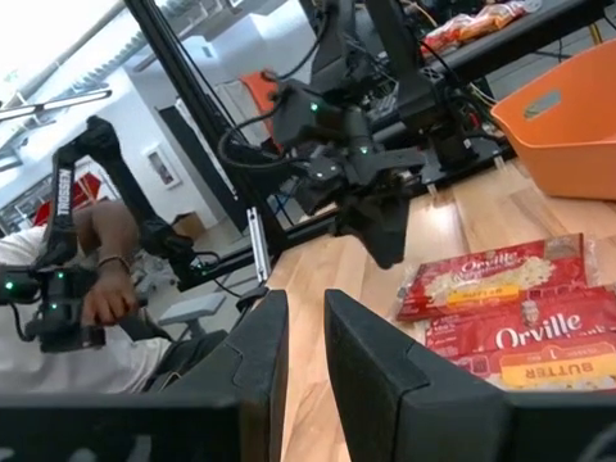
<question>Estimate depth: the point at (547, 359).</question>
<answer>28.2 cm</answer>
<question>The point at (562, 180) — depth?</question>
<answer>48.4 cm</answer>
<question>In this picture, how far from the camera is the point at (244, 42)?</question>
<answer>487.8 cm</answer>
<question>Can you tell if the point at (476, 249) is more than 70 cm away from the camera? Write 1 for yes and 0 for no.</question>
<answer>0</answer>
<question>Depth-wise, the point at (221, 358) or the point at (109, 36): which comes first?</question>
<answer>the point at (221, 358)</answer>
